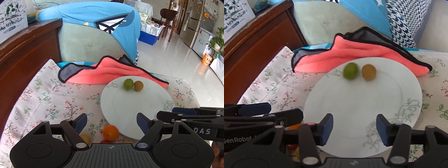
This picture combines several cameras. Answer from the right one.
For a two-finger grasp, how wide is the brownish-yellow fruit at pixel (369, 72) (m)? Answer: 0.026
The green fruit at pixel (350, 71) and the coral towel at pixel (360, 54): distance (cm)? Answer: 6.0
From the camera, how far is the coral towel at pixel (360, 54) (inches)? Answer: 12.5
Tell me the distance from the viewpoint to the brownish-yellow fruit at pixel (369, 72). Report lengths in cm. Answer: 26.6
